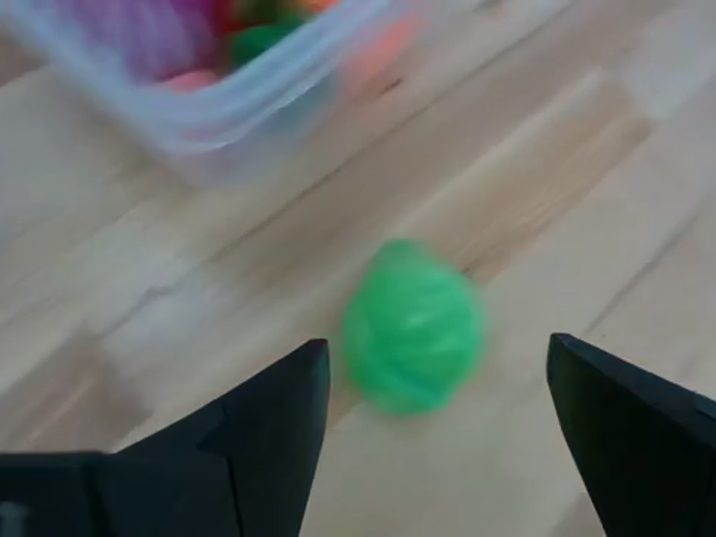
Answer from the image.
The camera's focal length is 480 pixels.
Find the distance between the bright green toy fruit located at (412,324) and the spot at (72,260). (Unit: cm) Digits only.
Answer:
12.5
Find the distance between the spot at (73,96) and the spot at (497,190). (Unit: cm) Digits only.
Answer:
17.8
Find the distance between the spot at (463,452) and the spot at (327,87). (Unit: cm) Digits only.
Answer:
16.4
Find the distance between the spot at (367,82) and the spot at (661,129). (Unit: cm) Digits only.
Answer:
15.8
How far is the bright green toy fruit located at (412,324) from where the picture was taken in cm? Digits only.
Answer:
15.0
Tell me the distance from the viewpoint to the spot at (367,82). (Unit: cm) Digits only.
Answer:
22.0
